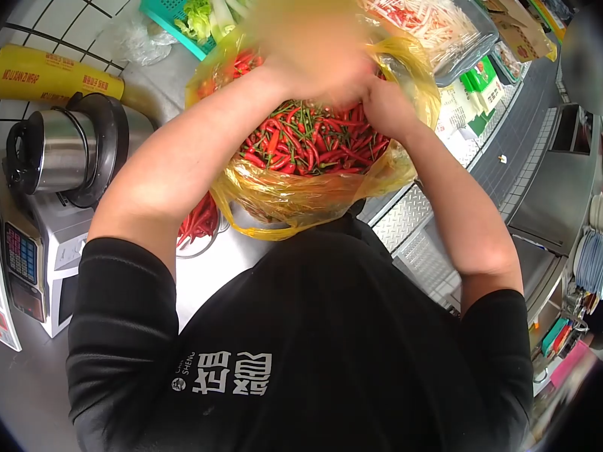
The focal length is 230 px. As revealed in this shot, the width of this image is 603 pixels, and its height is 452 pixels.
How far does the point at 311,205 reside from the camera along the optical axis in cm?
34.9

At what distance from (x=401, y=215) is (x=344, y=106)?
1067 millimetres

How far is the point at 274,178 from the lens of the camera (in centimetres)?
33.7

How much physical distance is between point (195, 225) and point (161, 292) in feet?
0.850

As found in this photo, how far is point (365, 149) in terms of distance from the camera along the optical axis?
40.7 cm

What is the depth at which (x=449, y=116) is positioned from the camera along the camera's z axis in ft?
2.256

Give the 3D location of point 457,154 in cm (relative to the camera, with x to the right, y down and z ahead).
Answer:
(100.0, -45.2, 117.4)

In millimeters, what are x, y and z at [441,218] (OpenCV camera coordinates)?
(192, -10, 277)

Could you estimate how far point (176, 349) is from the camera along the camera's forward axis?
14.9cm

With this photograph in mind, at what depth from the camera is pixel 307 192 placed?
1.103 feet

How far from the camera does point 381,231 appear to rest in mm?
1276

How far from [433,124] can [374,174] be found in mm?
140

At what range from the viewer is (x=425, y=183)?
0.949ft

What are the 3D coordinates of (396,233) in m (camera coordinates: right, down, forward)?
(0.563, 0.048, 1.291)

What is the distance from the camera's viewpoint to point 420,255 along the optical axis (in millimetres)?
1370

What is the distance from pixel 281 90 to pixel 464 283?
0.345m
